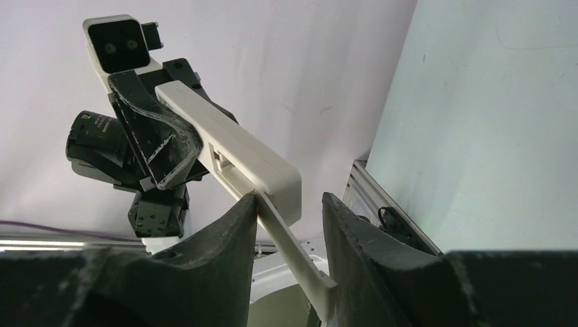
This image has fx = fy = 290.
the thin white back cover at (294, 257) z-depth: 0.116 metres
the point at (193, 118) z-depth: 0.181 metres
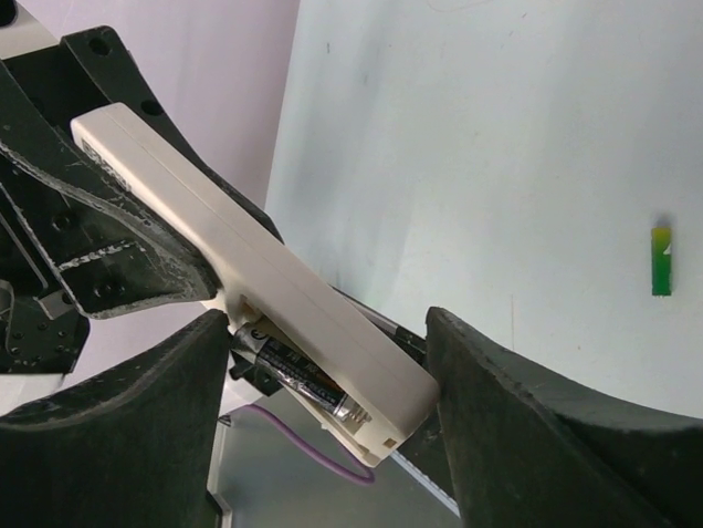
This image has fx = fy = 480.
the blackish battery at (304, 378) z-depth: 0.140 metres
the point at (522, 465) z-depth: 0.079 metres
